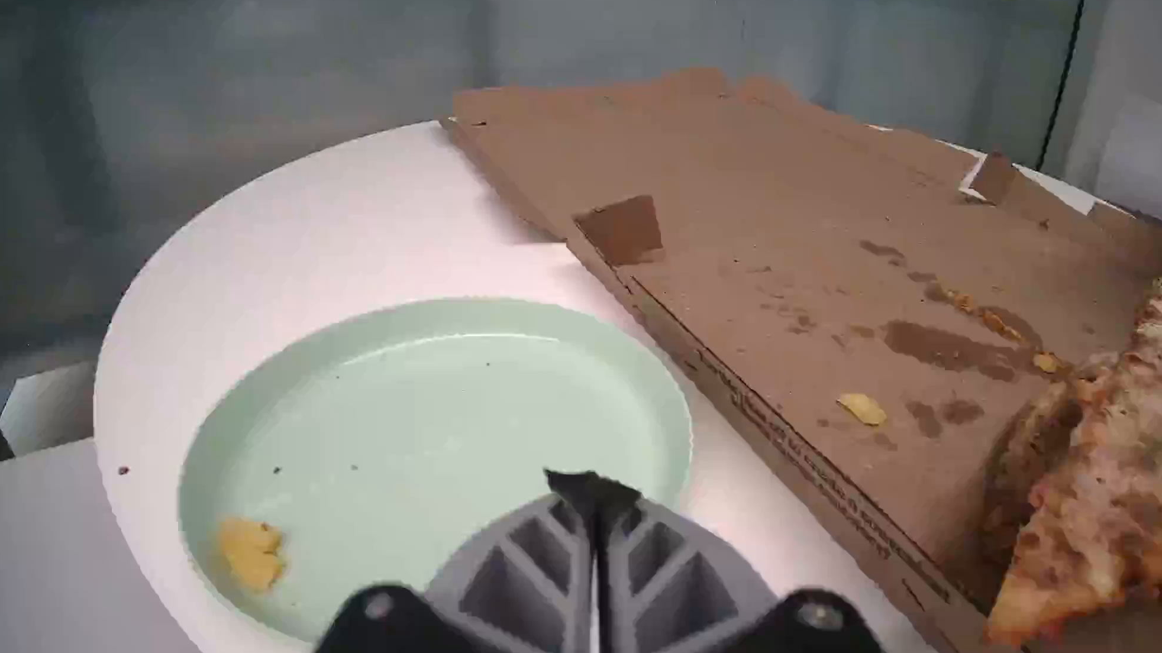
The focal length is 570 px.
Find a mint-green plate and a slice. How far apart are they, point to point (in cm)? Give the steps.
Mint-green plate: pixel (401, 425), depth ≈ 23.3 cm
Slice: pixel (1153, 478), depth ≈ 11.2 cm
Difference in the image plane ≈ 21.0 cm
Depth difference = 23.3 − 11.2 = 12.1 cm
Distance = √(difference in the image plane² + depth difference²) = √(21.0² + 12.1²) = 24.2 cm
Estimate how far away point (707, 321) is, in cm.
31.2
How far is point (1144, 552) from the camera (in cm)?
10.4
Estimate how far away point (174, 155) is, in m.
0.70
